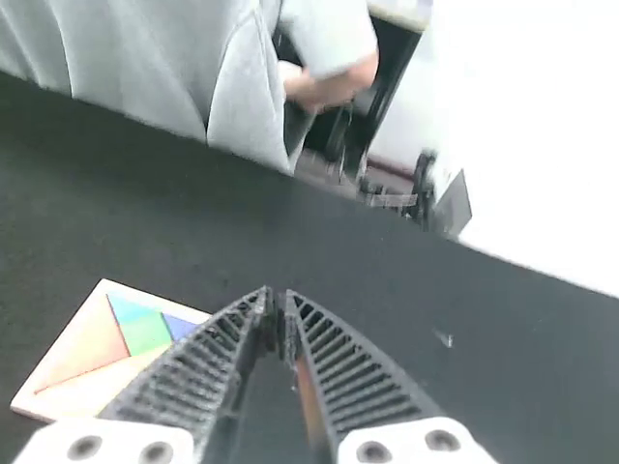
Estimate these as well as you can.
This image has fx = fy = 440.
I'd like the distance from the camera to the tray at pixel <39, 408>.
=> 0.317 meters
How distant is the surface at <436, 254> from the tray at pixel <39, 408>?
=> 0.428 meters
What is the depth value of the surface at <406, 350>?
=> 0.430 meters
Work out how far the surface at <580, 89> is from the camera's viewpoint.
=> 1.721 meters
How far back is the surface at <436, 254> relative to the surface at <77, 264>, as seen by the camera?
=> 0.127 meters
